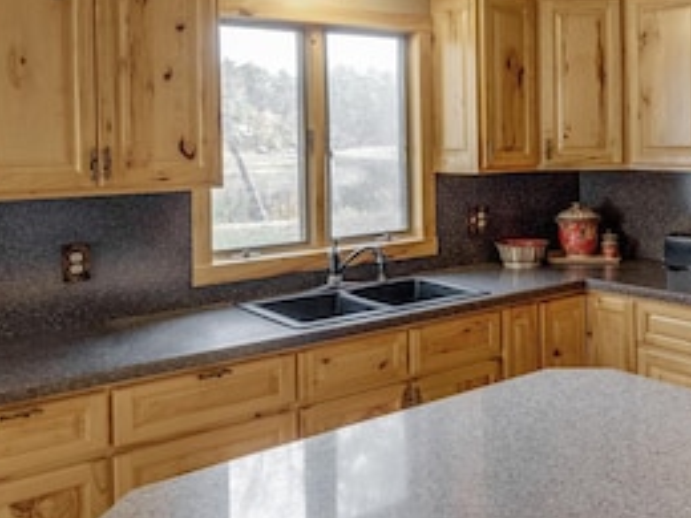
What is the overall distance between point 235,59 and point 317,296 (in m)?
0.96

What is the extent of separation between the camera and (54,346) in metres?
2.84

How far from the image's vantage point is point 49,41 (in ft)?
8.92

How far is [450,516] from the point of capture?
56.8 inches

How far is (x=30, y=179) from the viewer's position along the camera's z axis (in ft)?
8.91

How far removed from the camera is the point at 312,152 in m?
3.61

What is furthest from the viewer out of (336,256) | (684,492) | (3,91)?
(336,256)

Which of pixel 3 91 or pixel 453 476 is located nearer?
pixel 453 476

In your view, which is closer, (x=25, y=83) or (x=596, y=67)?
(x=25, y=83)

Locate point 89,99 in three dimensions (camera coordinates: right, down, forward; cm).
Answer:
(-76, -49, 278)

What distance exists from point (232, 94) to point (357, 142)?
60 centimetres

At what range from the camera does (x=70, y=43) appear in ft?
9.03

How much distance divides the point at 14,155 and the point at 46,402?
732mm

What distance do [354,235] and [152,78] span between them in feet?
3.84

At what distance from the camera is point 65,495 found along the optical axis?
2.53 m

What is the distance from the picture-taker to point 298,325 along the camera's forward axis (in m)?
2.96

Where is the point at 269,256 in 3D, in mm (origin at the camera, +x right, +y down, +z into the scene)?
(-279, -13, 3501)

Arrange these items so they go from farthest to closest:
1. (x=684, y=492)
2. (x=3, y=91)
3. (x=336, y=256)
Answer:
(x=336, y=256) → (x=3, y=91) → (x=684, y=492)

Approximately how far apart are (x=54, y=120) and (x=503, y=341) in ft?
5.75

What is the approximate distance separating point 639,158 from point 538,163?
0.44m

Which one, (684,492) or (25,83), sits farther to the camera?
(25,83)

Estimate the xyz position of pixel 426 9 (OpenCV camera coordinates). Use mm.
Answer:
(367, -1098, 3797)

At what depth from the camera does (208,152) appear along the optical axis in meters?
3.03
